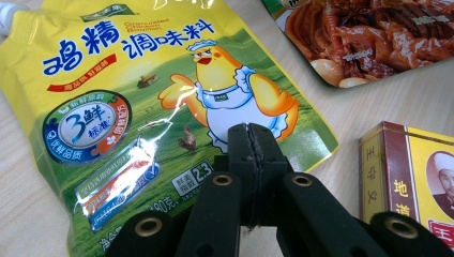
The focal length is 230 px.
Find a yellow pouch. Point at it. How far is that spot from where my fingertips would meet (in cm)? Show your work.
Where the fingertips would meet: pixel (246, 144), depth ≈ 11.4 cm
Yellow pouch: pixel (160, 107), depth ≈ 11.6 cm
Forward = object depth - fingertip depth = 11.6 - 11.4 = 0.2 cm
Right of the fingertips ≈ -4.3 cm
Down from the fingertips ≈ -1.8 cm
Total distance = √(forward² + right² + down²) = √(0.2² + (-4.3)² + (-1.8)²) = 4.7 cm
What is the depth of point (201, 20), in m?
0.16
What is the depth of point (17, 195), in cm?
11.4
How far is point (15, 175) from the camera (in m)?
0.12
